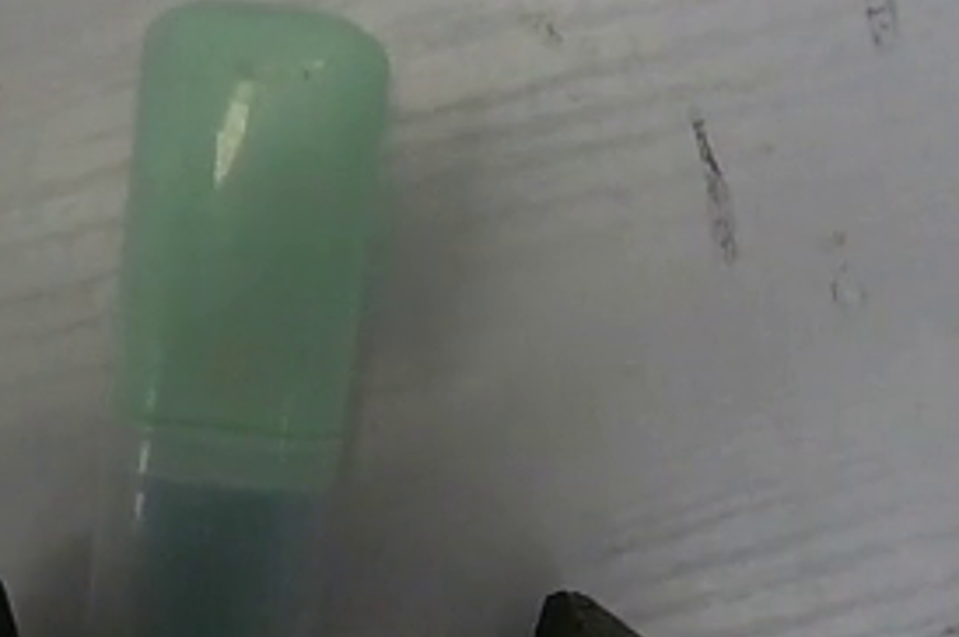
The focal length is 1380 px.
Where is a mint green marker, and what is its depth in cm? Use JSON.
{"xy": [264, 96], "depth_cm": 13.5}
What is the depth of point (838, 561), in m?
0.15
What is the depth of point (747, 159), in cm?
14.4
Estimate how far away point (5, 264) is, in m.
0.15
